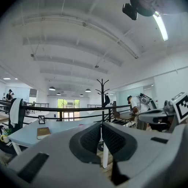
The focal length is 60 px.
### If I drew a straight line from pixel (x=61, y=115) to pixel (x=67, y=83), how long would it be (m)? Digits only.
5.16

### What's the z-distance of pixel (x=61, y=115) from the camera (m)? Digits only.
1.16

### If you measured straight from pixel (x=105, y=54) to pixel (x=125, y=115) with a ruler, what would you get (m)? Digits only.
2.88

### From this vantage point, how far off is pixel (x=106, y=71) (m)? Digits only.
4.33

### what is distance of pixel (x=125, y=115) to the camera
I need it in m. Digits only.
1.49

